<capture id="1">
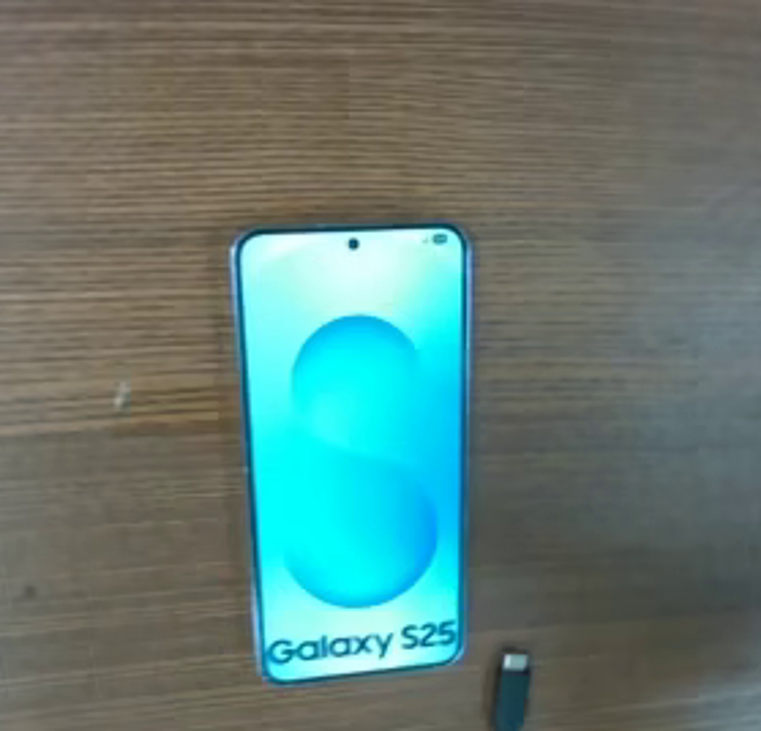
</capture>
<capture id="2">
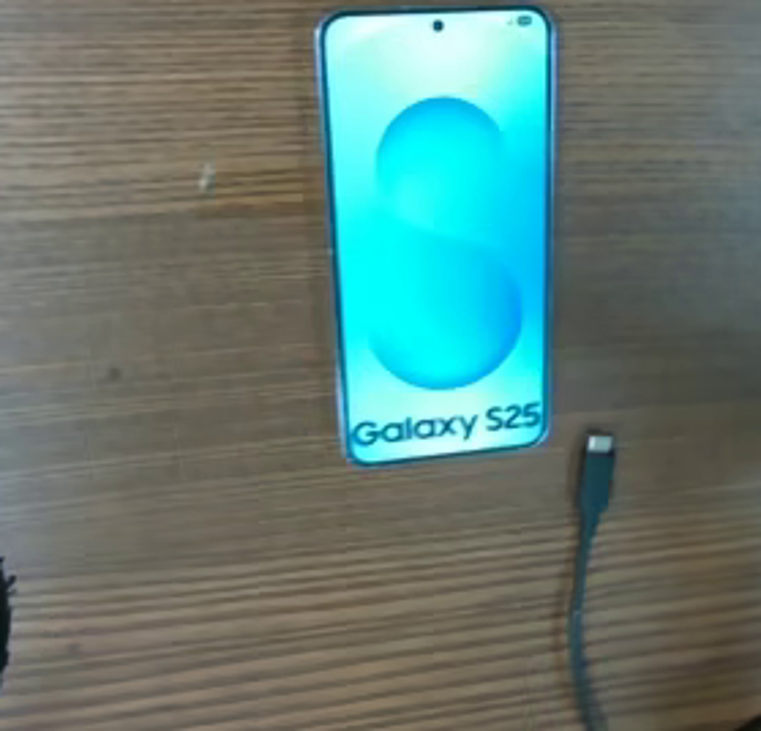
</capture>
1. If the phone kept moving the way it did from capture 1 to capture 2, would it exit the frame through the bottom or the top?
The top
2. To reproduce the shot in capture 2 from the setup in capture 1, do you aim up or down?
Down
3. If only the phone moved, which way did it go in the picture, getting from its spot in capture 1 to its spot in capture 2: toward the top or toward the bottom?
Toward the top
